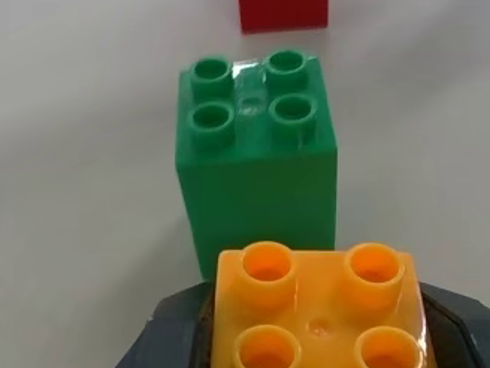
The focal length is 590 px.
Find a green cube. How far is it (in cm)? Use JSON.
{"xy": [256, 159], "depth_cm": 10.5}
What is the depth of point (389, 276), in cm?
8.9
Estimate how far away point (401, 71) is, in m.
0.200
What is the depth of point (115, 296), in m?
0.147
